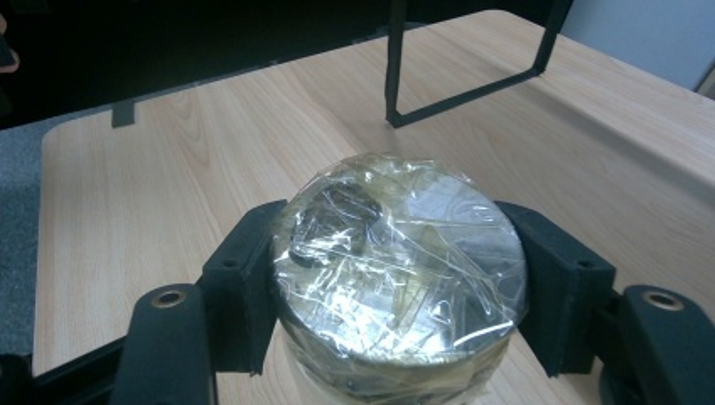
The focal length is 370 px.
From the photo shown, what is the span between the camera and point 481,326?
0.07 metres

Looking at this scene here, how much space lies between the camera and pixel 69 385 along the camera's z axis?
0.06 meters

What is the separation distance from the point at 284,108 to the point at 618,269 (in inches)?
15.18

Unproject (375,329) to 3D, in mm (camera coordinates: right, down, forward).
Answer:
(3, 24, 69)

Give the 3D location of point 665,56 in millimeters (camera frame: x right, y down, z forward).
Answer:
(1089, -519, 1292)

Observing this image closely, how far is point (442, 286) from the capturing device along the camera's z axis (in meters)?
0.07

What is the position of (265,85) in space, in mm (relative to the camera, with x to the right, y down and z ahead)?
(-127, -163, 507)

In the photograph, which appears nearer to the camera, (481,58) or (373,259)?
(373,259)

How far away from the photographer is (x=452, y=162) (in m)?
0.38

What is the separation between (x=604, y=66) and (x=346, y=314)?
61.7 centimetres

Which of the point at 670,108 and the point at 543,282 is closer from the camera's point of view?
the point at 543,282

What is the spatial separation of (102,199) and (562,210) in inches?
16.96

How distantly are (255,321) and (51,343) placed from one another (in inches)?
10.71

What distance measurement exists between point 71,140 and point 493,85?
524mm

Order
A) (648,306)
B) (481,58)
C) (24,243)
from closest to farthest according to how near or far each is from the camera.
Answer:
(648,306) < (481,58) < (24,243)

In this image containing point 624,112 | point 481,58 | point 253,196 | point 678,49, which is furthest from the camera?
point 678,49

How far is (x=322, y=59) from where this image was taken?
562 mm

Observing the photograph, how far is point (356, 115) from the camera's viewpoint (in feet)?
1.48

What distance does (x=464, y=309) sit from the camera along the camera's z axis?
0.07 metres

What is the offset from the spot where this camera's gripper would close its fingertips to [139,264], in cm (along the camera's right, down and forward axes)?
(-18.7, 4.3, 18.6)

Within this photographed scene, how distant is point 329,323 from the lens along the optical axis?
0.228 feet

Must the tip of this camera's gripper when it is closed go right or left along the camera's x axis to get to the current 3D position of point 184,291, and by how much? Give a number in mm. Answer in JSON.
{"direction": "left", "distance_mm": 40}

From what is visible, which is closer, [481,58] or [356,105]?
[356,105]

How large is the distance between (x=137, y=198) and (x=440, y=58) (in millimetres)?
450

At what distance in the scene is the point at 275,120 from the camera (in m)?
0.45

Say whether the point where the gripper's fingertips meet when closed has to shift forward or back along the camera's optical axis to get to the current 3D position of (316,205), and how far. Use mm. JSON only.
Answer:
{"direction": "back", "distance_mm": 24}

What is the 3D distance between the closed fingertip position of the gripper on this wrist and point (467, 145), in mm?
315
